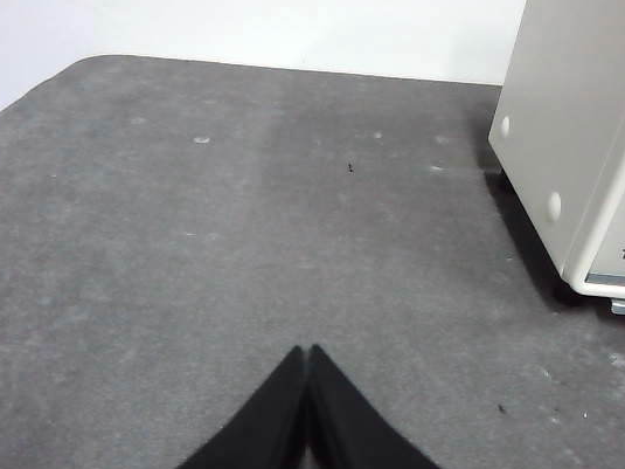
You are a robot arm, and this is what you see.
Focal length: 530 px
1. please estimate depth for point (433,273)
35.5 centimeters
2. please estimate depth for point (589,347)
30.7 centimeters
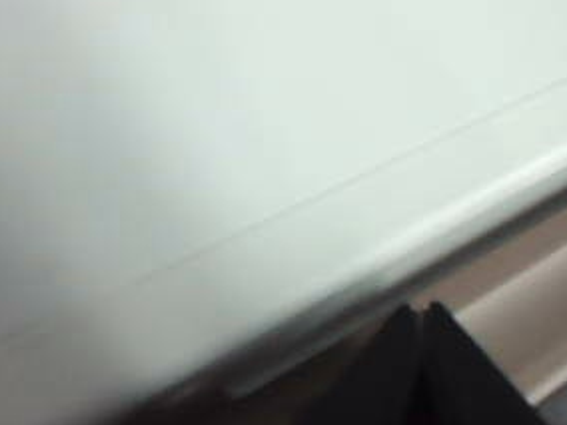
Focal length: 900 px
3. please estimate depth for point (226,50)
14.1 centimeters
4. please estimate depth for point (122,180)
12.8 centimeters
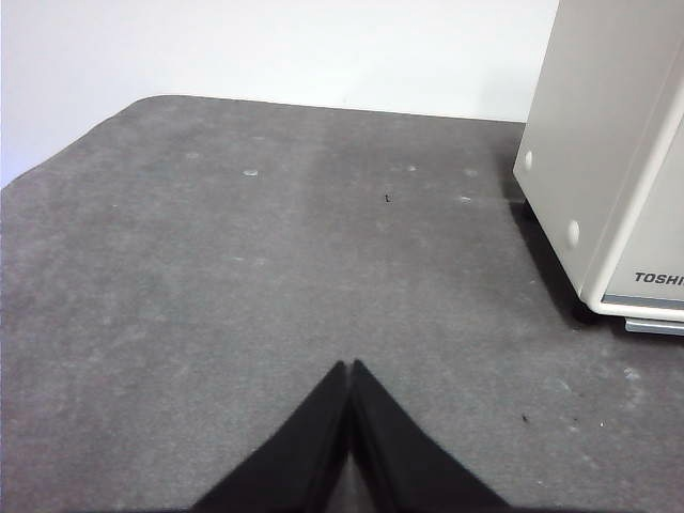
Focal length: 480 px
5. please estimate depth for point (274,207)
44.8 centimeters
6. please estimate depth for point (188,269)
35.9 centimeters
